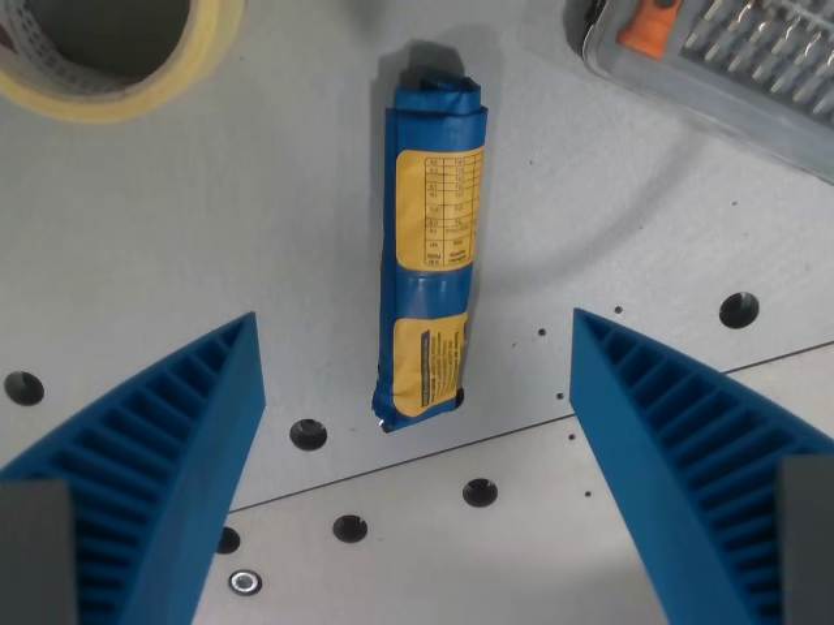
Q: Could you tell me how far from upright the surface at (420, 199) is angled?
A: 76 deg.
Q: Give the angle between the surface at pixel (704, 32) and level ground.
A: 16 deg.
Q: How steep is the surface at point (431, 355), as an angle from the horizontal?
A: 14 deg.
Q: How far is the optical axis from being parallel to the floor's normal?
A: 25 deg.
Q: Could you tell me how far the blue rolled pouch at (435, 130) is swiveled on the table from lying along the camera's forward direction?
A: 6 deg.
